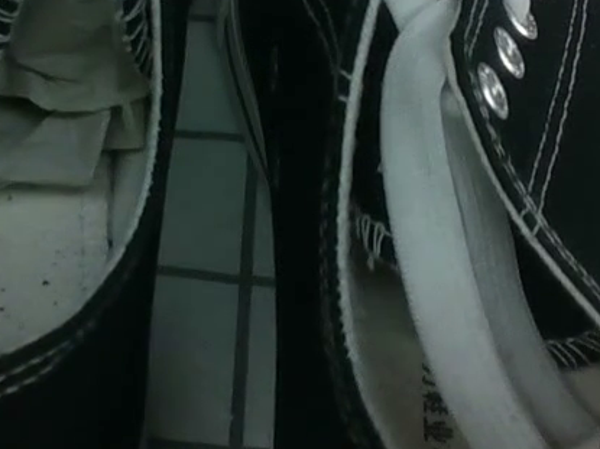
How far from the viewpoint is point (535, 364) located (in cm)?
20.4

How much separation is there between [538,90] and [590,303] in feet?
0.15

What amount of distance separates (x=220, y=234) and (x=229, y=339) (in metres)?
0.03

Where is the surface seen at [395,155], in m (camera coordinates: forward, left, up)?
(0.206, -0.015, 0.011)

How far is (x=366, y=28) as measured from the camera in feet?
0.67

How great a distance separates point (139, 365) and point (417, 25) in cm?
7.1

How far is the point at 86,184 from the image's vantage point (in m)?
0.24

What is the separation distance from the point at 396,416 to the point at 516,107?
58mm

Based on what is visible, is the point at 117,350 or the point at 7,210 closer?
the point at 117,350

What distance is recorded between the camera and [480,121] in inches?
8.07

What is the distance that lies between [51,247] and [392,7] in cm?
7.5

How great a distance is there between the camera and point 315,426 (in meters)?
0.18

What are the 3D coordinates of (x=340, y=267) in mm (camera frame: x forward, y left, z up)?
(179, -5, -6)

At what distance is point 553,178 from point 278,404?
58 millimetres

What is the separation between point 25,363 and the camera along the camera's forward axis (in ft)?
0.50

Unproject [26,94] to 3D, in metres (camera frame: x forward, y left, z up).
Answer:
(0.223, 0.047, 0.022)

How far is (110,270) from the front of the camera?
17.4 cm

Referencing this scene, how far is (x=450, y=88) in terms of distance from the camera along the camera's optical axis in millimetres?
208

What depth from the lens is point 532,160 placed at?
214 millimetres
